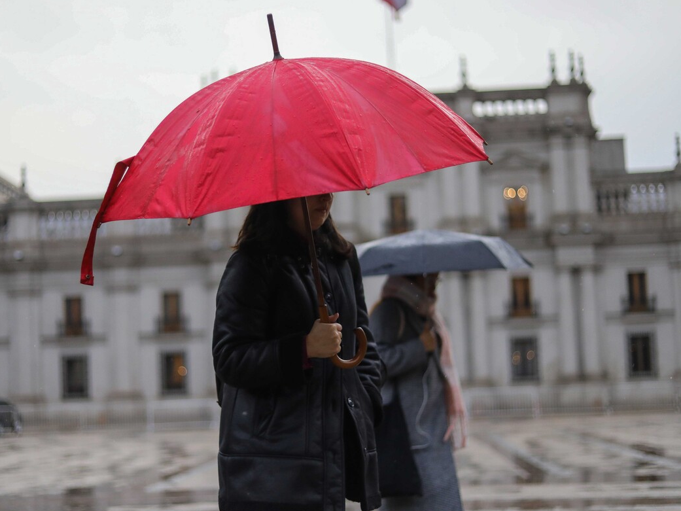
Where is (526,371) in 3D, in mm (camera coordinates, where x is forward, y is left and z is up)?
(35605, -7354, -4593)

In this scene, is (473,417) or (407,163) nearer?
(407,163)

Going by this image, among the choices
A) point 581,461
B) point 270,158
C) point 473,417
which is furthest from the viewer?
point 473,417

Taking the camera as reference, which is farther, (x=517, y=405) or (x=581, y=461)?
(x=517, y=405)

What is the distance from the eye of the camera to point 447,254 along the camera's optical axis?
20.3ft

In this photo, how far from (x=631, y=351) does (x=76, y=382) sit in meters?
22.3

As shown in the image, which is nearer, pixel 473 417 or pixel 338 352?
pixel 338 352

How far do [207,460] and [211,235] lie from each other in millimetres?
21471

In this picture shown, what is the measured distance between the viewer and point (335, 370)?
311cm

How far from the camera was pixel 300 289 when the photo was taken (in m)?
3.13

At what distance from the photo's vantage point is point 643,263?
35924 mm

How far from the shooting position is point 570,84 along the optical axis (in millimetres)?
36547

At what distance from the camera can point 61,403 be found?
119 ft

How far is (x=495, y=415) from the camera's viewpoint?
33122 mm

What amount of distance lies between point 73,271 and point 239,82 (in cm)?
3612

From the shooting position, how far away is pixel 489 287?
3606 cm

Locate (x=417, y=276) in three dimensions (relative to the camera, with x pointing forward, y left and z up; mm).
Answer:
(5579, -474, -129)

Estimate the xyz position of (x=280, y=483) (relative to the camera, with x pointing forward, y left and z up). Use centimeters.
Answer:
(290, 19, -73)

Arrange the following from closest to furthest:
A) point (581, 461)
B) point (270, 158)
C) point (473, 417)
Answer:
point (270, 158) → point (581, 461) → point (473, 417)

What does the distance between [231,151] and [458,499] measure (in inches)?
109

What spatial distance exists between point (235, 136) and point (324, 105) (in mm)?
310

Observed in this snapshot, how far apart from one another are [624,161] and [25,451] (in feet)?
105

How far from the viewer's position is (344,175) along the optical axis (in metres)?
2.76
